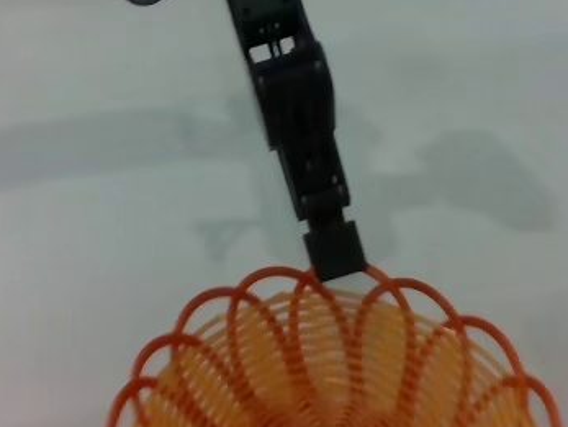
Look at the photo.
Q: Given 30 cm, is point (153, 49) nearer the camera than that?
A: no
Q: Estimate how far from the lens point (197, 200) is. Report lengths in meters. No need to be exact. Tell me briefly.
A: Point (197, 200) has a depth from the camera of 0.50 m.
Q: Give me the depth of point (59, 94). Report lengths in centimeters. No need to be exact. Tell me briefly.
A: Measured from the camera, point (59, 94) is 58 cm away.
